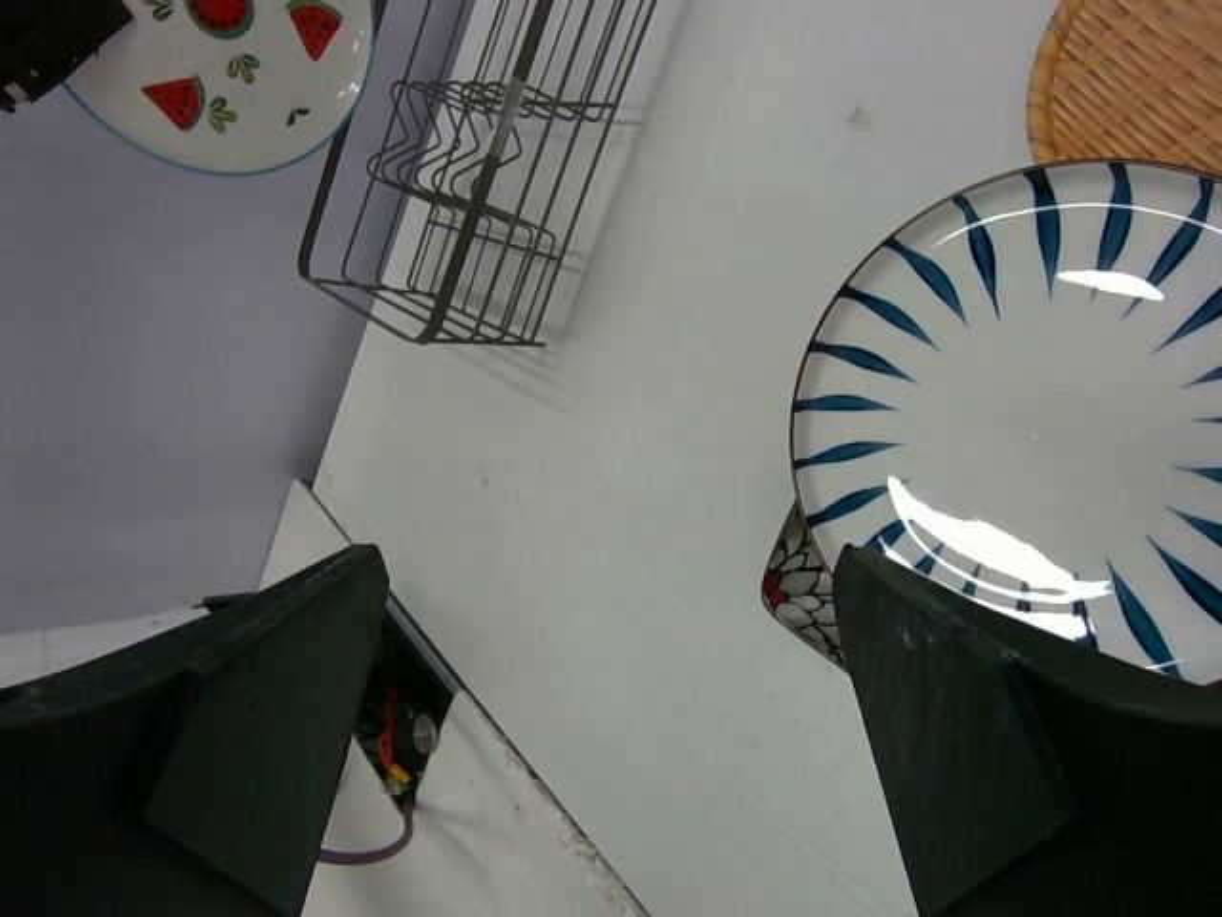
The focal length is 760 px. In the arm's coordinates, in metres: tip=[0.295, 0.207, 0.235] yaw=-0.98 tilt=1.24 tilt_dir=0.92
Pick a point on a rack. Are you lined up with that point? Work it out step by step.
Rack: at (455, 253)
Spot straight below the gripper: (1003, 604)
Offset right in the image: about -0.244 m
Offset up in the image: about 0.214 m
Image right, in the arm's axes = (cos(yaw), sin(yaw)) = (cos(-0.98), sin(-0.98)) = (0.557, -0.830)
Image up, in the arm's axes = (-sin(yaw), cos(yaw)) = (0.830, 0.557)
Move = offset right * image right + offset up * image up = -0.244 * (0.557, -0.830) + 0.214 * (0.830, 0.557) = (0.042, 0.322) m
New position = tip + move = (0.295, 0.207) + (0.042, 0.322) = (0.337, 0.529) m
Length of the move = sqrt(0.042^2 + 0.322^2) = 0.325 m
Lined up (within 0.02 m)? 0.325 >= 0.02, so no
